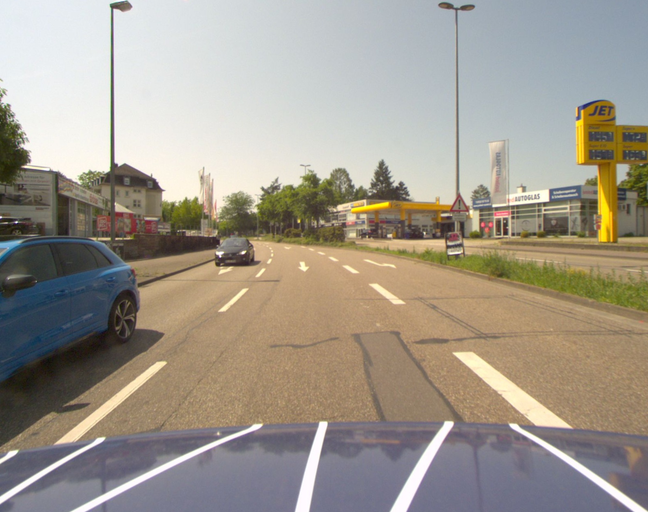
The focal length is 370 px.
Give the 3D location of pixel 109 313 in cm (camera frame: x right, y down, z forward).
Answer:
(-296, 79, 516)

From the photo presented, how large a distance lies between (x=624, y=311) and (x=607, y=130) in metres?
19.0

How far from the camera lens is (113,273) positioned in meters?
5.53

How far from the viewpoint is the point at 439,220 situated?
193 ft

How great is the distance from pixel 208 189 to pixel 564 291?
3784cm

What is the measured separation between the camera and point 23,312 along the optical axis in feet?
12.2

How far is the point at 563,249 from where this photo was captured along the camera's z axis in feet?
73.3

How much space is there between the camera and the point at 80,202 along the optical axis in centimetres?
3852

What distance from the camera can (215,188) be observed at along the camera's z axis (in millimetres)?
43380

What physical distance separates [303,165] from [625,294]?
44433 mm

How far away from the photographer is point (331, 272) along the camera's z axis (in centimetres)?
1519

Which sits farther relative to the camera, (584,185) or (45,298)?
(584,185)

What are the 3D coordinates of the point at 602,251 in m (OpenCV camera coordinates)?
(15.13, -0.28, 20.21)

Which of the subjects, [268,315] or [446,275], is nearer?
[268,315]

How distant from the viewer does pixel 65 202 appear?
41.3 meters

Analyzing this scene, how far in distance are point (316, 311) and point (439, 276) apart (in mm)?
6482

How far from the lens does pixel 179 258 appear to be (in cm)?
2301

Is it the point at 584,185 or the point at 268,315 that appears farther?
the point at 584,185

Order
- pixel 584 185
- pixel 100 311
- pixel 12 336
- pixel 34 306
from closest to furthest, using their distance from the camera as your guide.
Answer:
1. pixel 12 336
2. pixel 34 306
3. pixel 100 311
4. pixel 584 185

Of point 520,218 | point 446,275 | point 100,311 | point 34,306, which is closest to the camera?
point 34,306

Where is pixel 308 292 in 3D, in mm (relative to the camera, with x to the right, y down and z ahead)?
(-432, 1010, 10543)

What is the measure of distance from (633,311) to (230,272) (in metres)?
13.5

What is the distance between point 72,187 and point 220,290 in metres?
32.0
